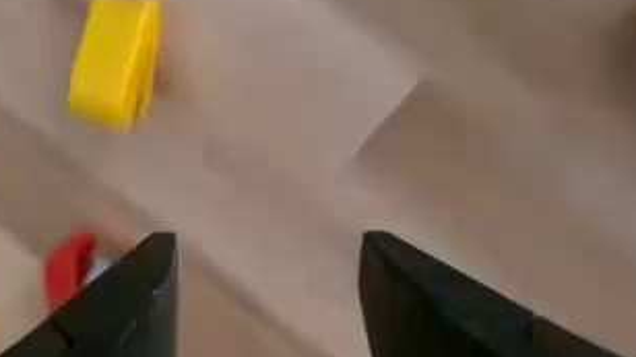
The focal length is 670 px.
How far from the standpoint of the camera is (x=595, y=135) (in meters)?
0.194

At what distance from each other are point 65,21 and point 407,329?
159 millimetres

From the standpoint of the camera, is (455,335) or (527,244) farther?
(527,244)

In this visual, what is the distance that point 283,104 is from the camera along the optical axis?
0.200 metres

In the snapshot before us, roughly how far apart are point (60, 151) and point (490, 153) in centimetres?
13.4

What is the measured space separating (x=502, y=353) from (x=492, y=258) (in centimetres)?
14.2

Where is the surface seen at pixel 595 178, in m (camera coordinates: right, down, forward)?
(0.074, 0.000, 0.197)

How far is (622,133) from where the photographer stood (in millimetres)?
193

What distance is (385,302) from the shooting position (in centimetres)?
9.6

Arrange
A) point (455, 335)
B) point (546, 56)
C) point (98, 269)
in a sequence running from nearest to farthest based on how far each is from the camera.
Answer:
point (455, 335)
point (546, 56)
point (98, 269)

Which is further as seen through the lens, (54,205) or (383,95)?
(54,205)

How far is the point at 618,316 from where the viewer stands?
8.25 inches

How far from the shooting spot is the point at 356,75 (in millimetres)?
195

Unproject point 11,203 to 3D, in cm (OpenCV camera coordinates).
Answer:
(-10.8, 0.9, 22.4)

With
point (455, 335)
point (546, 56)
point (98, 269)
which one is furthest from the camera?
point (98, 269)

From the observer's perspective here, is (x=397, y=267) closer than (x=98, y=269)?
Yes

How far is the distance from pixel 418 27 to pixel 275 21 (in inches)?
1.56

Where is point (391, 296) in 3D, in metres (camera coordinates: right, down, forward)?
(0.009, 0.016, 0.095)

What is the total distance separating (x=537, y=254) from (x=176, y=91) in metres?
0.116

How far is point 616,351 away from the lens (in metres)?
0.213

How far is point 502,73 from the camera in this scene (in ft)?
0.624

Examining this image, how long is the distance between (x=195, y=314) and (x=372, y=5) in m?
0.119

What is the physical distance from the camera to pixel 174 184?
213 millimetres
